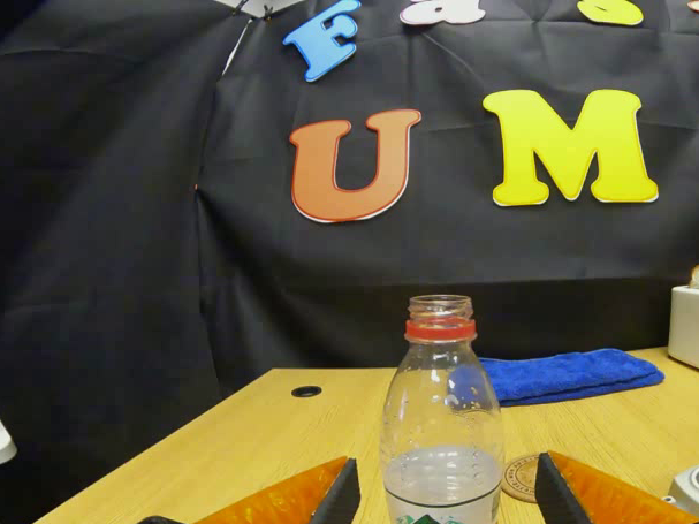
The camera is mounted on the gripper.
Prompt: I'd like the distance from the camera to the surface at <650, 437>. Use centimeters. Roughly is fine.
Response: ~25 cm.

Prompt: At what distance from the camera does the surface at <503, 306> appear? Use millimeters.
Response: ~606 mm.

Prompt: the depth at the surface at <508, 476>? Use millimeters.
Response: ~256 mm.

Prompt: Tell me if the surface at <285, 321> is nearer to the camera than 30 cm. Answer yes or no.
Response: No.

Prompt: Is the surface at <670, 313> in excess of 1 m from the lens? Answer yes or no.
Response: No.

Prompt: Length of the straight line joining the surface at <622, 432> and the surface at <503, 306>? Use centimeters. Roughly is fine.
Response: ~35 cm.

